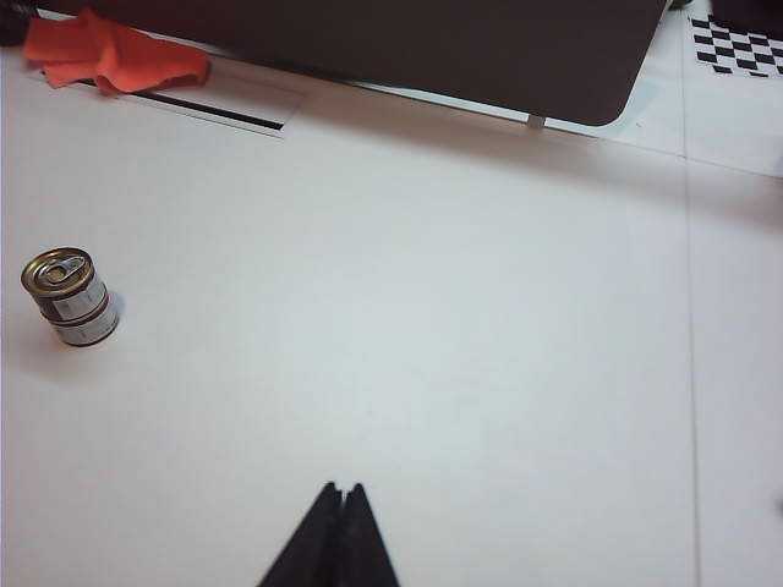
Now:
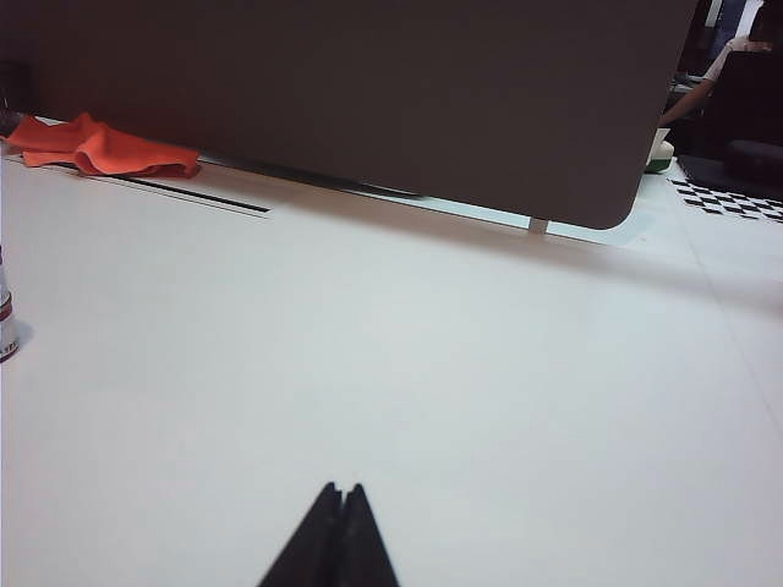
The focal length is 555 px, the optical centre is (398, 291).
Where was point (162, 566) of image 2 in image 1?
[258, 490]
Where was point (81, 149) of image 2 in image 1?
[100, 70]
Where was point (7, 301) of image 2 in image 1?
[104, 293]
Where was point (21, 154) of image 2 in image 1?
[42, 70]
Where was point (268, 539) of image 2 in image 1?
[320, 467]
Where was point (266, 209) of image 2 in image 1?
[279, 125]
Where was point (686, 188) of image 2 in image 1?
[705, 32]
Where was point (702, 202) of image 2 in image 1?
[716, 55]
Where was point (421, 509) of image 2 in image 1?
[416, 439]
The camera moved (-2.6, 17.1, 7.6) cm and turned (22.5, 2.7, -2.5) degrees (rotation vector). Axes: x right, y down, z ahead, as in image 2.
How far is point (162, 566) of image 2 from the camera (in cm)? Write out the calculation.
Match in image 1: (258, 490)
Lens distortion: small
With the camera's turn undone = (258, 490) rotated by (-22.5, -2.7, 2.5) degrees = (170, 791)
Disparity in y = 791 − 566 = 225 px
Pixels from centre = 791 − 291 = 500 px
Depth = (focal length × move down − pixels from centre × move ahead) / disparity = (555 × 17.1 − 500 × 7.6) / 225 = (9490.5 − 3800) / 225 = 5690.5 / 225 = 25.3 cm
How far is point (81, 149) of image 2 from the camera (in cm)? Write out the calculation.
Match in image 1: (100, 70)
Lens distortion: small
With the camera's turn undone = (100, 70) rotated by (-22.5, -2.7, 2.5) degrees = (95, 284)
Disparity in y = 284 − 149 = 135 px
Pixels from centre = 284 − 291 = -7 px
Depth = (focal length × move down − pixels from centre × move ahead) / disparity = (555 × 17.1 − (-7) × 7.6) / 135 = (9490.5 − (-53.2)) / 135 = 9543.7 / 135 = 70.7 cm
